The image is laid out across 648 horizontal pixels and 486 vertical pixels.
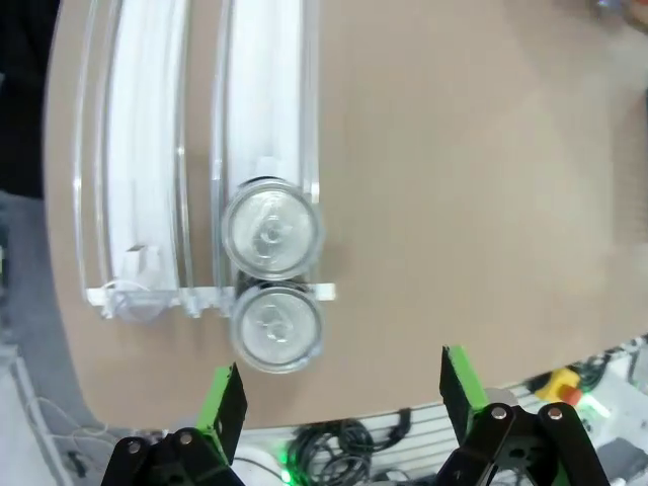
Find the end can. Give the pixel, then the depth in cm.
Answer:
(275, 324), 20.7 cm

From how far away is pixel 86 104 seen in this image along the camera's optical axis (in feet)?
0.90

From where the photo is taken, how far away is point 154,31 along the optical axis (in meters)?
0.27

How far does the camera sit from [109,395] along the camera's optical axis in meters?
0.34

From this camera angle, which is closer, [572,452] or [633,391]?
[572,452]

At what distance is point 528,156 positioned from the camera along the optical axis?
1.265ft

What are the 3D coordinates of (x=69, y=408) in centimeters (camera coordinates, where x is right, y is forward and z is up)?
(-111.0, 118.3, -61.9)

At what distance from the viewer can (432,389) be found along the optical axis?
0.42 metres

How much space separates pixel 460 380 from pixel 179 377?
32.1cm

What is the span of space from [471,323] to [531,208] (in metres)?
0.16

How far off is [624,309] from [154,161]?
0.71 meters

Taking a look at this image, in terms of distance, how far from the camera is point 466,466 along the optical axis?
7.5cm

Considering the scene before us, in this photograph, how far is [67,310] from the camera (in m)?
0.31

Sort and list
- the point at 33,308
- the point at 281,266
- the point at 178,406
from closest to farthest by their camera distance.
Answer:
1. the point at 281,266
2. the point at 178,406
3. the point at 33,308

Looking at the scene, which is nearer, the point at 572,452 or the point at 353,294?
the point at 572,452

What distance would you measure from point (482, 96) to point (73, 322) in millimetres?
507

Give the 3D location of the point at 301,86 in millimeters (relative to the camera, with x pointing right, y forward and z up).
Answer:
(-28, 316, 165)

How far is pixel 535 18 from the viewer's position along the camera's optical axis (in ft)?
1.16
